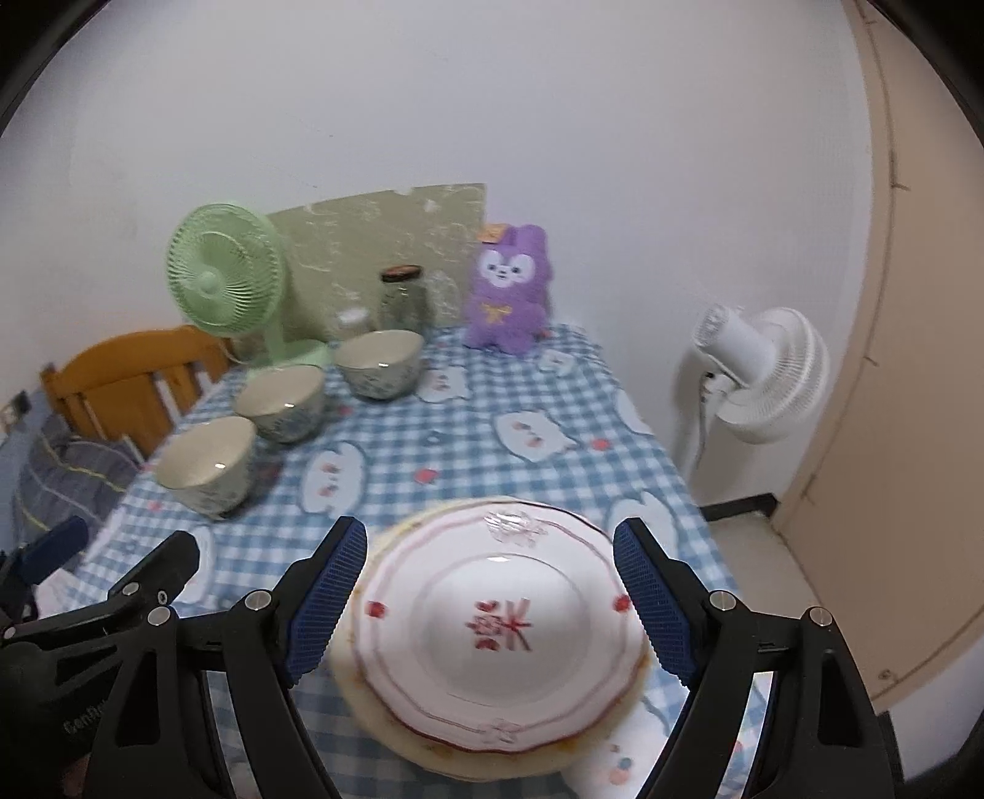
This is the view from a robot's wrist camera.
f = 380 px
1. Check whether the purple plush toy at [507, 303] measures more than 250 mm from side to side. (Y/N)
N.
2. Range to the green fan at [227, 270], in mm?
395 mm, roughly.
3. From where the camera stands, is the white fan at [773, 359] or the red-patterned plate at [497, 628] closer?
The red-patterned plate, I think.
